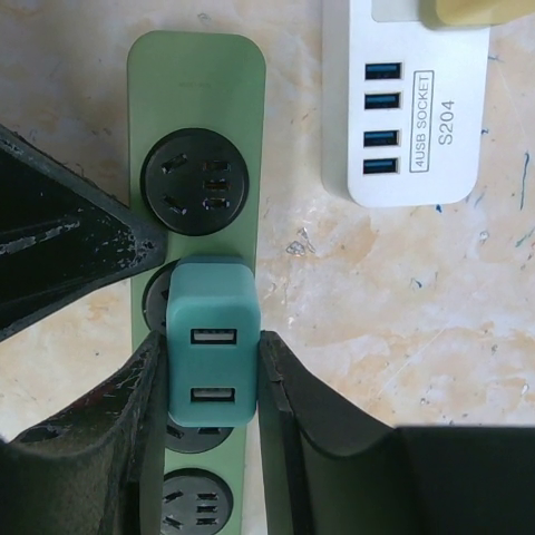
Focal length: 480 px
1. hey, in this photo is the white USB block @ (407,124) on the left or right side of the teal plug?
Right
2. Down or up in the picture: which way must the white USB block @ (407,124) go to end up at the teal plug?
Down
